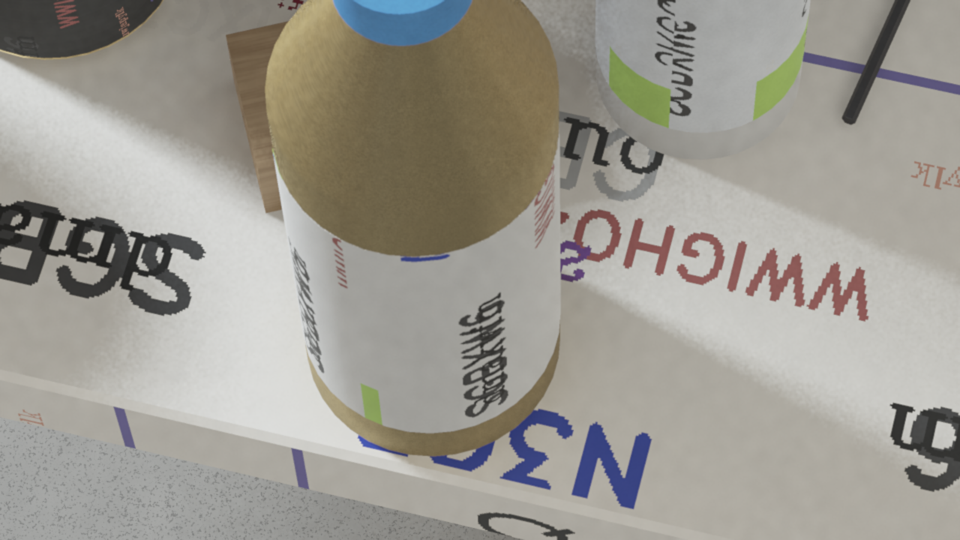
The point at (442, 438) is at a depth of 85.4 cm.
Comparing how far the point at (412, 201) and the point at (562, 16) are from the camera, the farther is the point at (562, 16).
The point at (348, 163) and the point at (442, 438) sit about 13.3 cm from each other.
